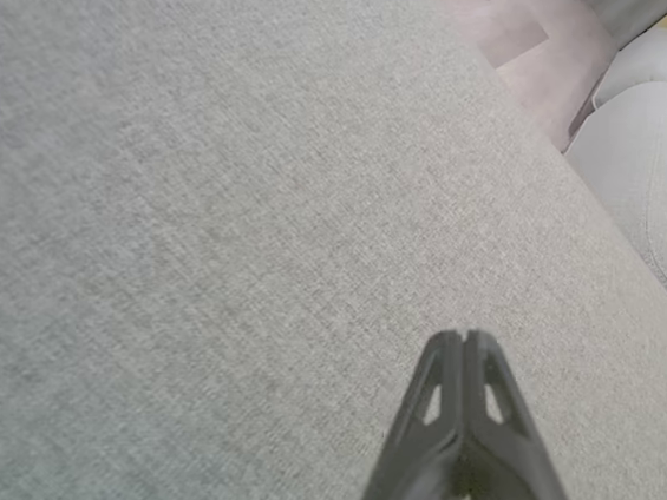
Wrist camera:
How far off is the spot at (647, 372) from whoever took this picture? 27.2 cm.
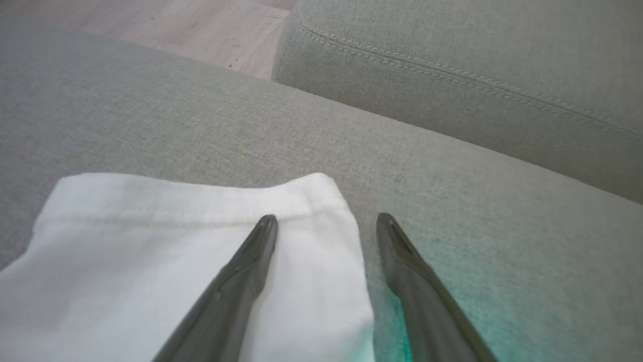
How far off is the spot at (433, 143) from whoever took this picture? 14.0 cm.
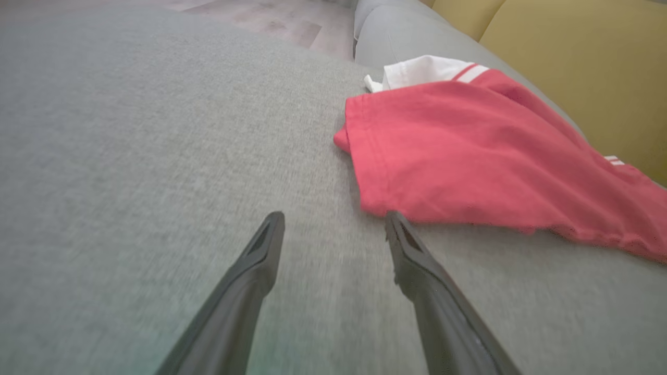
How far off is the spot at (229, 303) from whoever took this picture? 6.5 cm.
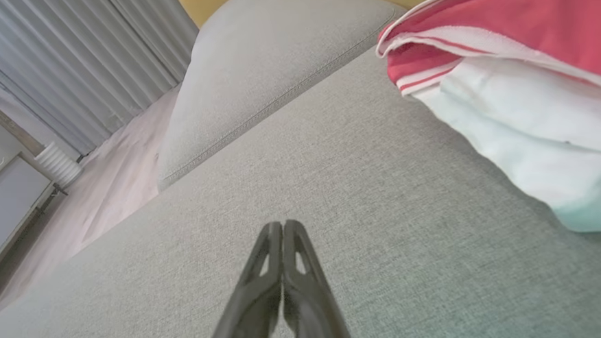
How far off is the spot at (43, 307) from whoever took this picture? 35.1 cm.
